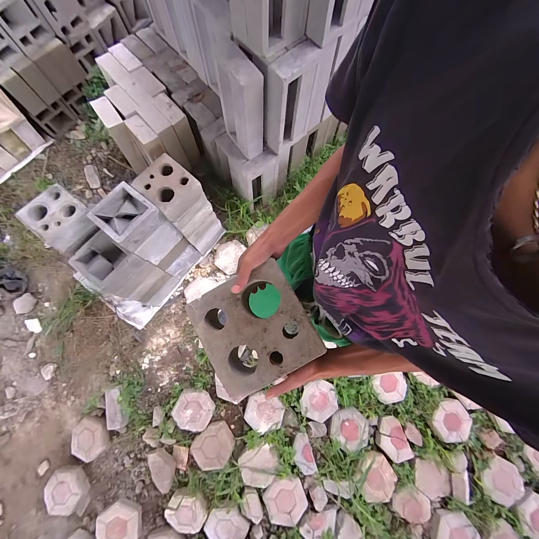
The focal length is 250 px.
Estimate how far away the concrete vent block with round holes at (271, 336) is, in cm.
47.8
